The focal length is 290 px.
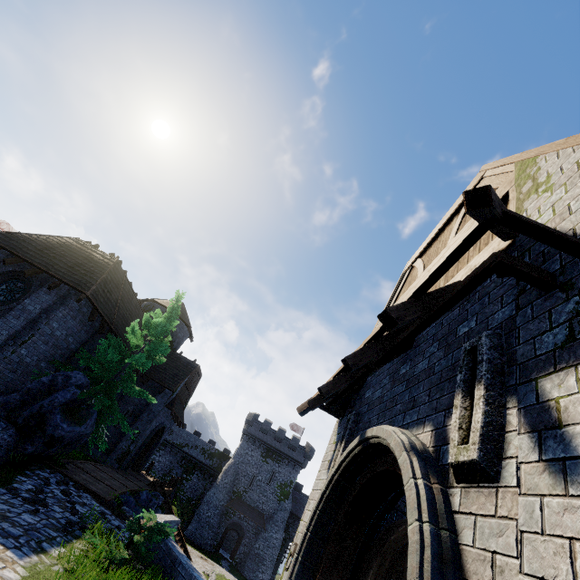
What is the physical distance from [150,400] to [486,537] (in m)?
15.6

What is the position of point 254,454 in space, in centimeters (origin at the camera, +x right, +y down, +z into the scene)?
(-545, 2503, 4412)

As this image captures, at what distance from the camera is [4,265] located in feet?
46.5

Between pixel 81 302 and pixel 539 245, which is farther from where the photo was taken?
pixel 81 302

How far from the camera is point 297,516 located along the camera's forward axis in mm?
43031

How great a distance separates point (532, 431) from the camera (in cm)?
187

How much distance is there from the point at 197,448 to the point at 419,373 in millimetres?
50512

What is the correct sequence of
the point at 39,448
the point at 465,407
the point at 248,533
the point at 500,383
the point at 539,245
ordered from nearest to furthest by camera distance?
the point at 500,383
the point at 465,407
the point at 539,245
the point at 39,448
the point at 248,533

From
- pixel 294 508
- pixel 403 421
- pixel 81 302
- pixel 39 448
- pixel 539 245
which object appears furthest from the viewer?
pixel 294 508

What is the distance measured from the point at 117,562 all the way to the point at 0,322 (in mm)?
11165

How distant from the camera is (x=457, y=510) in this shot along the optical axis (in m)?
2.21

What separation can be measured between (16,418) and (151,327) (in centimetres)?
646

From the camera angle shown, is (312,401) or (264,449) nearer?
(312,401)

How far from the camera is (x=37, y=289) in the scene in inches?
542

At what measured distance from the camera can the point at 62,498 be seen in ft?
29.9

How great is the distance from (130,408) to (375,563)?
23.0m

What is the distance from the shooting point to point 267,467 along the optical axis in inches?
1713

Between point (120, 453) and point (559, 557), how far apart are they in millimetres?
25209

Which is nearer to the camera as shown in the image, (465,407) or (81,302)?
(465,407)

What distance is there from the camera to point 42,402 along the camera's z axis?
10648 millimetres

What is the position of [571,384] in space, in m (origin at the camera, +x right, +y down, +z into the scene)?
(1.72, 0.58, 1.78)

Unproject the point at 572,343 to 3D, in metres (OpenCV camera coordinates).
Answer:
(1.86, 0.35, 1.91)

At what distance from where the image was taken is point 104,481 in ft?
46.7
